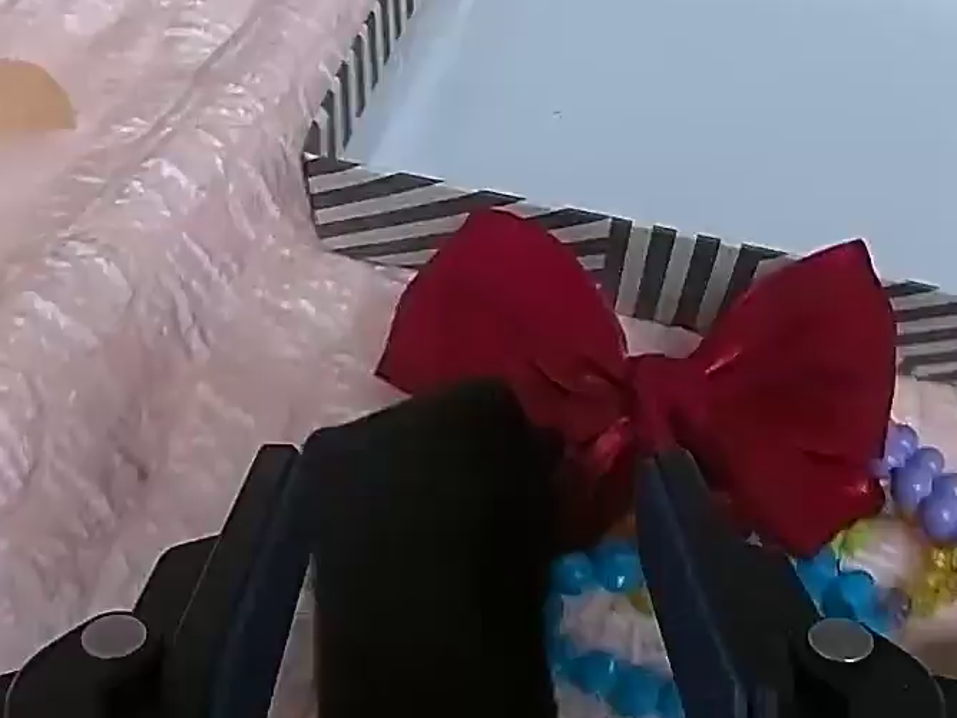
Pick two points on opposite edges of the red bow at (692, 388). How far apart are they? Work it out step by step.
Actual span ≈ 11.1 cm
Opposite edges: (380, 362), (890, 405)
Span in pixels = √((890 − 380)² + (405 − 362)²) = 512 px
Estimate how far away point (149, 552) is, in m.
0.179
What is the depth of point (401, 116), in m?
0.273
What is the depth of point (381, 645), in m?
0.137
